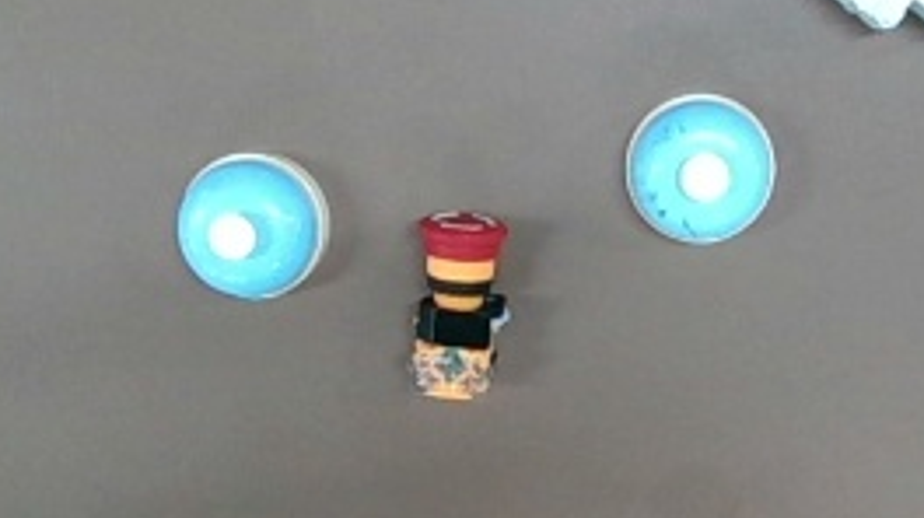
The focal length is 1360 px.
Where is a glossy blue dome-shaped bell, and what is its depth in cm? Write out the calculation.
Pixel: (257, 215)
Edges: (180, 227), (327, 227)
Apparent span = 327 - 180 = 147 px
Real span ~ 6.0 cm
Distance from the camera = focal length * real span / apparent span = 1360 * 6.0 / 147 = 55.5 cm
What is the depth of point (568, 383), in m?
0.61
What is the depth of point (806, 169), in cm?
59.2
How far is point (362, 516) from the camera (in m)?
0.63
